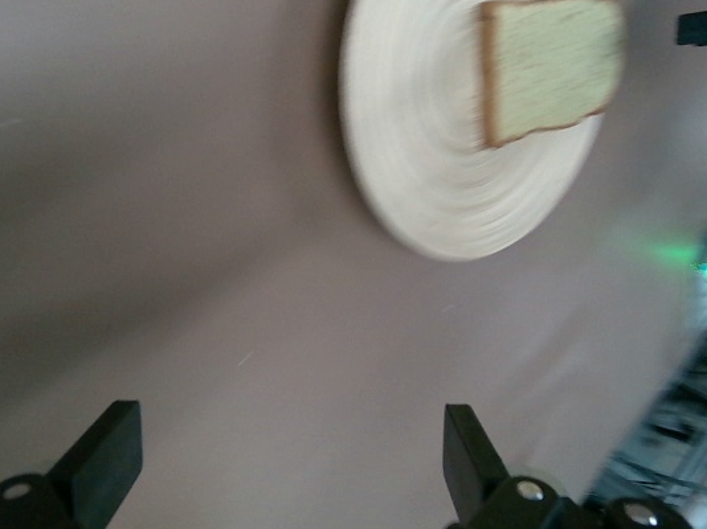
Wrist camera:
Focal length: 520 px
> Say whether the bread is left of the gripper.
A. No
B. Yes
A
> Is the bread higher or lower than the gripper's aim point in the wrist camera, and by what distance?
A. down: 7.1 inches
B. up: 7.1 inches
B
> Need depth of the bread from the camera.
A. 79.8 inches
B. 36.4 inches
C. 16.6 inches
C
